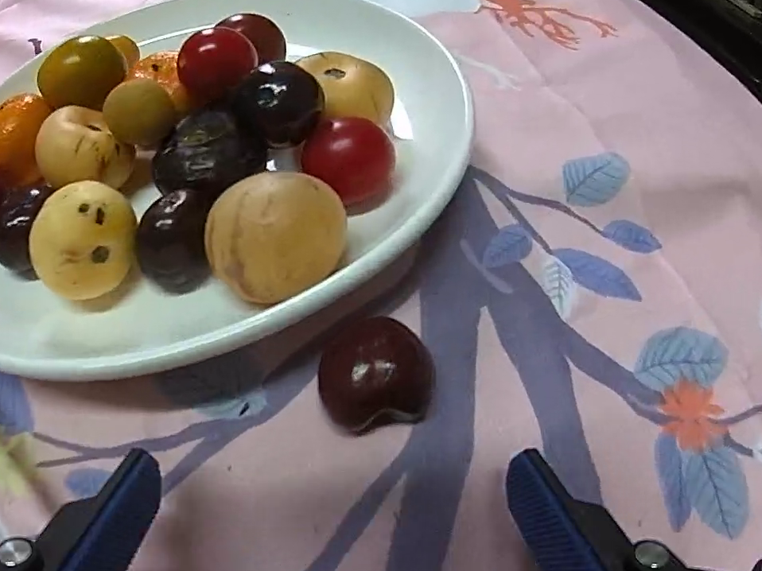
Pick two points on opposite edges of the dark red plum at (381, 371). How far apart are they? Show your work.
Actual size ≈ 3.2 cm
Opposite edges: (317, 385), (432, 361)
Size in the image = sqrt((432 - 317)^2 + (385 - 361)^2) = 117 px
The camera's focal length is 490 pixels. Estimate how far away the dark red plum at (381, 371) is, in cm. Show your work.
Distance = focal length * actual size / size in the image = 490 * 3.2 / 117 = 13.4 cm
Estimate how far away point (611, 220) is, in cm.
17.6
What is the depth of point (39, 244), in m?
0.135
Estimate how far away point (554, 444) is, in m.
0.133
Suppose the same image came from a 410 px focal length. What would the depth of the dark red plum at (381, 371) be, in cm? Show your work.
Distance = focal length * actual size / size in the image = 410 * 3.2 / 117 = 11.2 cm
